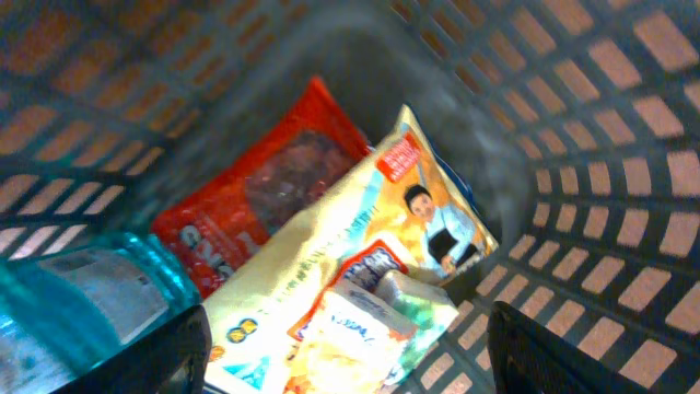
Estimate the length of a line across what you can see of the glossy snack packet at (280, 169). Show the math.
Physical size: about 15.0 cm
Edge pixels: (180, 259), (342, 114)
Apparent size = sqrt((342 - 180)^2 + (259 - 114)^2) = 217 px
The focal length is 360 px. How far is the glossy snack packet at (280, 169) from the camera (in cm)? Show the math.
Distance = focal length * physical size / apparent size = 360 * 15.0 / 217 = 24.9 cm
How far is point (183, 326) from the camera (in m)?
0.081
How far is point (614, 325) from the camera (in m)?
0.170
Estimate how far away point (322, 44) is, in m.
0.270
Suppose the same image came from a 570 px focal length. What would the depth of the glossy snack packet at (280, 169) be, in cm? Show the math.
Distance = focal length * physical size / apparent size = 570 * 15.0 / 217 = 39.4 cm
